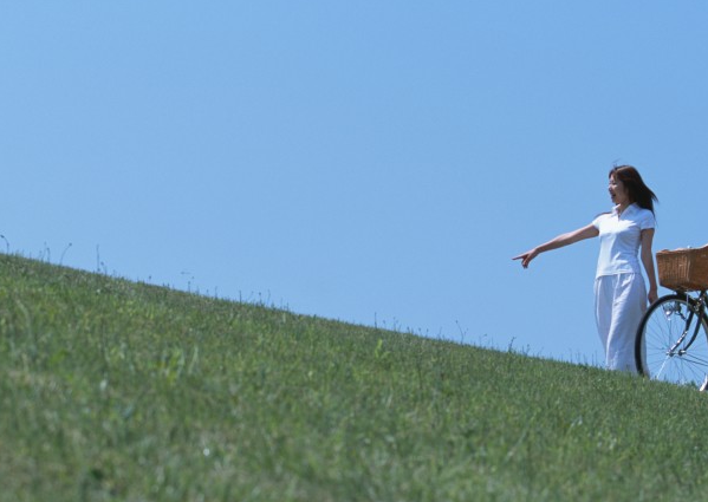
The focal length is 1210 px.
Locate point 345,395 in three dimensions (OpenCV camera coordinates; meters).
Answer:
(-0.05, 0.92, 7.76)

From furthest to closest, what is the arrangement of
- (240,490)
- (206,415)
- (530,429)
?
(530,429) > (206,415) > (240,490)

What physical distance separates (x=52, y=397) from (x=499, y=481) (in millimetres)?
2392

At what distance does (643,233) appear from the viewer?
13824 millimetres

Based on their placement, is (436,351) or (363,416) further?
(436,351)

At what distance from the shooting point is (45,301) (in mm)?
9076

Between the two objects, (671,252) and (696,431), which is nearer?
(696,431)

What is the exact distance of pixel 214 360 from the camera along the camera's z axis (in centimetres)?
800

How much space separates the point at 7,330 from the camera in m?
7.75

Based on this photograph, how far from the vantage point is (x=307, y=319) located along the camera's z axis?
40.4ft

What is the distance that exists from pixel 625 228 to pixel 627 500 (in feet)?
24.4

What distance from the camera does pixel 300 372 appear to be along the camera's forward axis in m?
8.21

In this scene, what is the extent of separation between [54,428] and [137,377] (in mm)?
1248

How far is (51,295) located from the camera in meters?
9.46

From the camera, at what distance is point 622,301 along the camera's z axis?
1372 centimetres

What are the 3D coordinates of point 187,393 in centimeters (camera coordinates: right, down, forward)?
(-94, 81, 692)

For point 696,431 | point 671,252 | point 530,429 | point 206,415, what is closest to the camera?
point 206,415

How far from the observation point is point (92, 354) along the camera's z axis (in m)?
7.45

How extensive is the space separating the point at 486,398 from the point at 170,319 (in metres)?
2.56

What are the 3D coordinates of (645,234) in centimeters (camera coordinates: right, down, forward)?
(334, -19, 1378)

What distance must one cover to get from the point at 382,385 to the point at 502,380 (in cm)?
189

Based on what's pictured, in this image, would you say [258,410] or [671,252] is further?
[671,252]

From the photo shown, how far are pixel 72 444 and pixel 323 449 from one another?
134 cm
